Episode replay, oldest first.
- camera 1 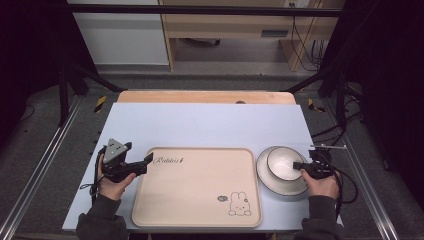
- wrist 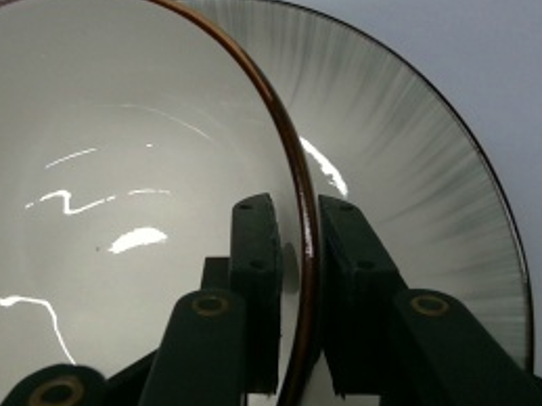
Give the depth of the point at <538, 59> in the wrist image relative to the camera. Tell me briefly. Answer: Close to 0.137 m.
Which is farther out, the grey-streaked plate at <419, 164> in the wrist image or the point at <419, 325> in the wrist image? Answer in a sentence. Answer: The farther one is the grey-streaked plate at <419, 164> in the wrist image.
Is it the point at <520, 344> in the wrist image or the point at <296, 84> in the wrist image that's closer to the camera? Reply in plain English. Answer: The point at <520, 344> in the wrist image, by the look of it.
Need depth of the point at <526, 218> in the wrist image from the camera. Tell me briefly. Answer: Approximately 0.127 m.
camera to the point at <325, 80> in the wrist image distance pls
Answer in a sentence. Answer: It's about 0.135 m away.
